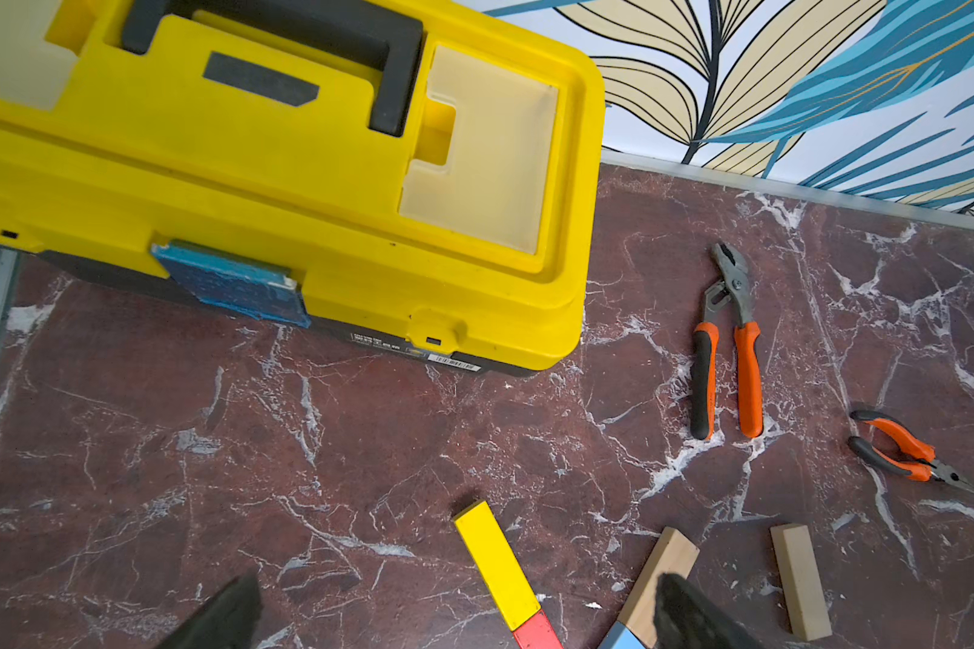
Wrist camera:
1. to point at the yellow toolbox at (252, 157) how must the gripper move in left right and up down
The alignment correction needed for the yellow toolbox at (252, 157) in the end effector's frame is 89 mm to the left and 83 mm up.
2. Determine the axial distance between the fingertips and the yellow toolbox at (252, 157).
The fingertips would draw even with the yellow toolbox at (252, 157) after a forward move of 135 mm.
